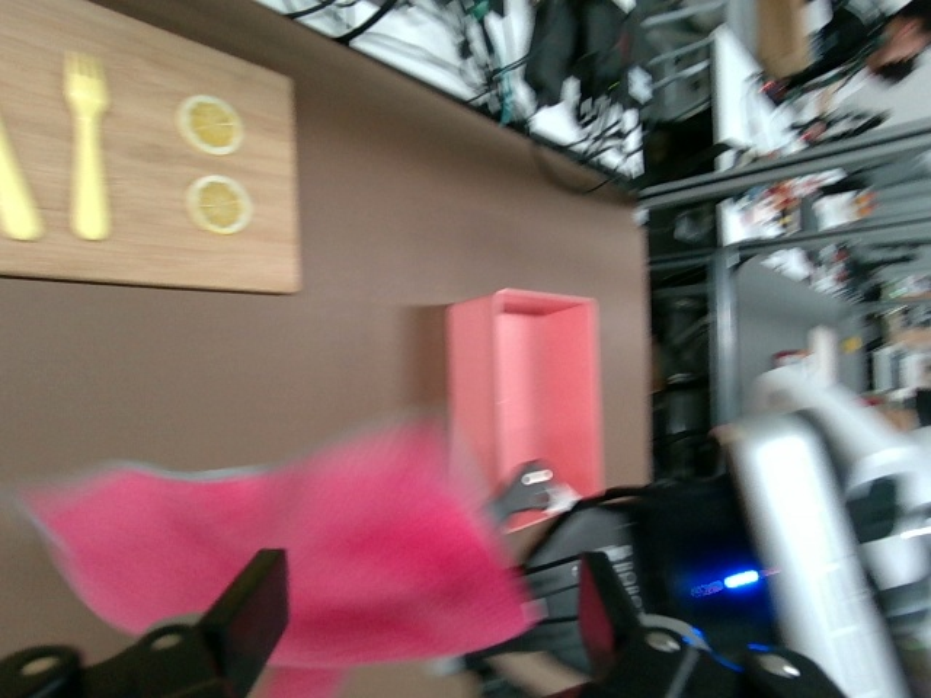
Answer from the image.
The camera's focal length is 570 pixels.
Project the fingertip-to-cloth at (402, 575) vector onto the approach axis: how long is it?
2.3 centimeters
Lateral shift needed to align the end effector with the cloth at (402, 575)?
left 1.2 centimeters
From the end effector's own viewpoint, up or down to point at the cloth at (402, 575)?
down
